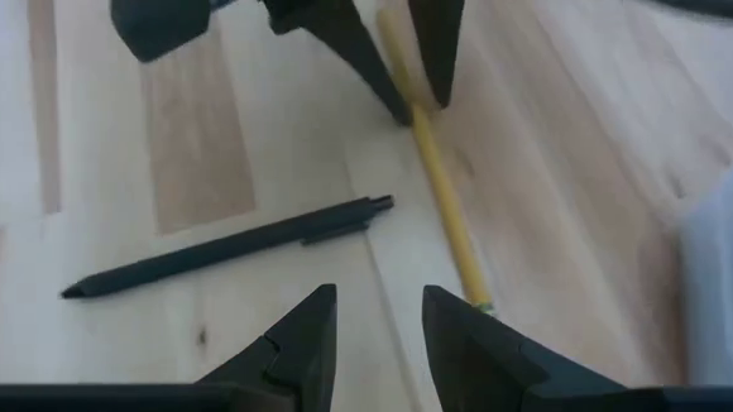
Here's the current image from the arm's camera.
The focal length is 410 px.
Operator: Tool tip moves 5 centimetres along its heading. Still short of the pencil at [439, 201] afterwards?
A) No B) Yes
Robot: B
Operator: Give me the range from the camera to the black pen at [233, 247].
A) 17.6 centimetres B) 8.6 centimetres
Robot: A
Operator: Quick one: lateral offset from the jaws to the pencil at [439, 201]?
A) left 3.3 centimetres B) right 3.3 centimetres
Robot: B
